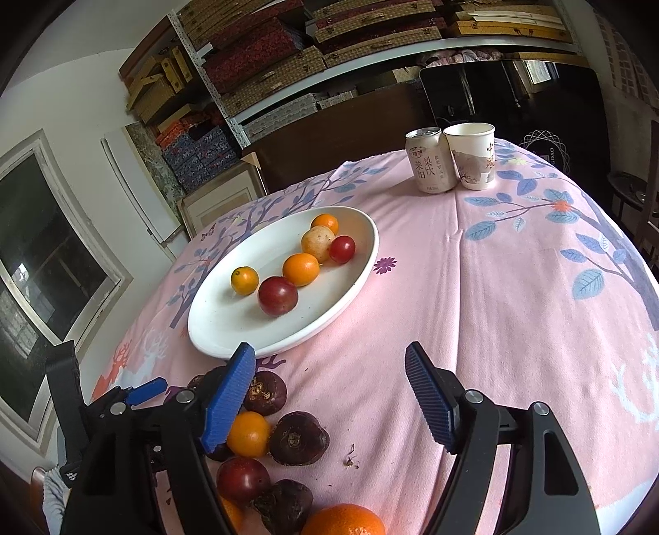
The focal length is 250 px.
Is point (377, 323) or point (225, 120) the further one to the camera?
point (225, 120)

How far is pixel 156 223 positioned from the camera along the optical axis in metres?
1.27

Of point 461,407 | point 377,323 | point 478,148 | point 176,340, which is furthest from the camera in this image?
point 176,340

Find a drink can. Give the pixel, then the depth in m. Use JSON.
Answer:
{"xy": [428, 160], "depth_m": 0.299}

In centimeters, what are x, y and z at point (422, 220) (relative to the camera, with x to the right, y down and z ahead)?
(11.5, -7.5, 29.8)

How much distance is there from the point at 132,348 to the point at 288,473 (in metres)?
0.42

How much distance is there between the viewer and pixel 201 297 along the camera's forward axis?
325 mm

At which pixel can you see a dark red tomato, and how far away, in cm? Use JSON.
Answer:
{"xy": [277, 296], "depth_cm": 24.5}

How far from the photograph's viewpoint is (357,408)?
16.8cm

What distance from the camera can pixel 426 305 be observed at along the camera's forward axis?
208 millimetres

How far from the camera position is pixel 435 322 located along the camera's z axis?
0.19 meters

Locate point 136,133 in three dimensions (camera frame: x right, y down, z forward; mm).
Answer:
(-1243, -941, 1049)

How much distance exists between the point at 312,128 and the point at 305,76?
10.44 inches

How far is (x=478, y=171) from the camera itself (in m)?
0.27

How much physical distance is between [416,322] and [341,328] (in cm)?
6.9

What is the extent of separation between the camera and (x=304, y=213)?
0.38 metres

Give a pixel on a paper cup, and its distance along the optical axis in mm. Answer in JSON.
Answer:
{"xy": [471, 154], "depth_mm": 259}

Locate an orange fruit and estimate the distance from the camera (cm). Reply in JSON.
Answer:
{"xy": [248, 433], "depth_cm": 15.1}

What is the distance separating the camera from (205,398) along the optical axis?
0.244 ft

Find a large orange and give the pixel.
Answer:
(344, 520)

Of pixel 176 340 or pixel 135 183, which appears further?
pixel 135 183

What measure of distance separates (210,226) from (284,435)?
0.71 meters

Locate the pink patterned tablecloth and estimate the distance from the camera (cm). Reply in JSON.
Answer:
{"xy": [514, 288], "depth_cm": 17.0}
